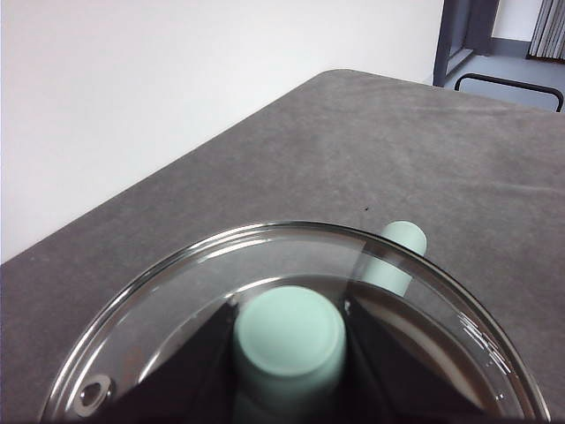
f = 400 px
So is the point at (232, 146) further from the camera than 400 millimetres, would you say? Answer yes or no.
yes
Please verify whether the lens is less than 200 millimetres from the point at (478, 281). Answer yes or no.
no
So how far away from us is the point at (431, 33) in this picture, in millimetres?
1179 millimetres
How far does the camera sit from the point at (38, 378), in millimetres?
335 millimetres
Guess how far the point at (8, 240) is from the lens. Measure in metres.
0.441 metres
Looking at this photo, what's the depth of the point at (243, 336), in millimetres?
103 millimetres
